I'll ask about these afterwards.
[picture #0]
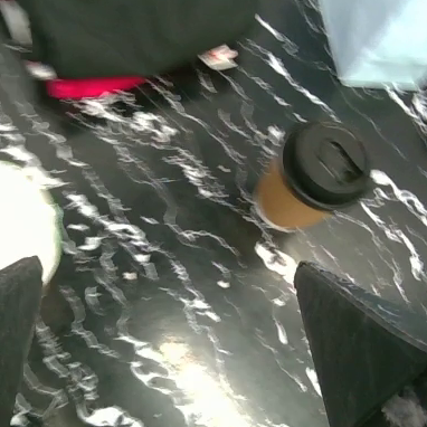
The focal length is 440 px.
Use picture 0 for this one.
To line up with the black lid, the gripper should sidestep right.
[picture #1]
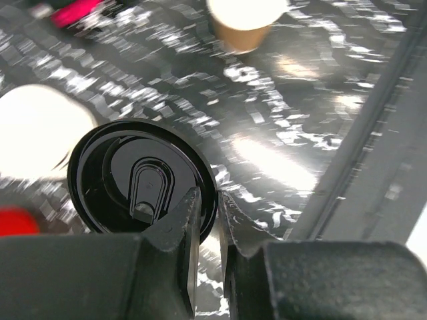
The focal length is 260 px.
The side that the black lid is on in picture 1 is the left.
